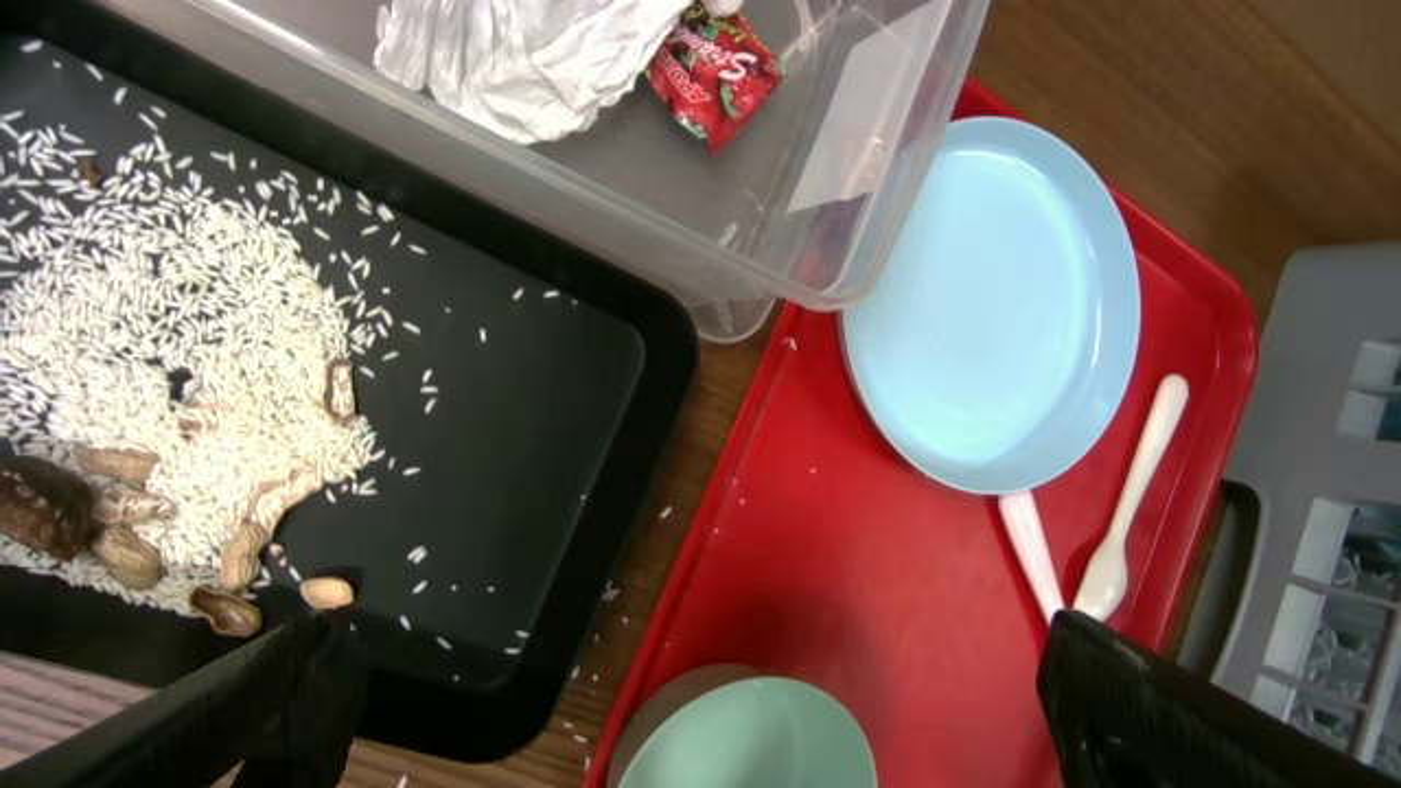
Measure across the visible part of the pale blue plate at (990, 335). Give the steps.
Physical span ≈ 18.2 cm
Edges: (919, 469), (1088, 167)
Apparent span = √((1088 − 919)² + (469 − 167)²) = 346 px
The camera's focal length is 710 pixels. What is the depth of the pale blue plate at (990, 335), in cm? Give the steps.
Depth = focal length × physical span ÷ apparent span = 710 × 18.2 ÷ 346 = 37.3 cm
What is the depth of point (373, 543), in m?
0.27
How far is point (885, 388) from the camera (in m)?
0.35
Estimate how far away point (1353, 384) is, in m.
0.40
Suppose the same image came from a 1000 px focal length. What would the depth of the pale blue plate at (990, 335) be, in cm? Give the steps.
Depth = focal length × physical span ÷ apparent span = 1000 × 18.2 ÷ 346 = 52.6 cm
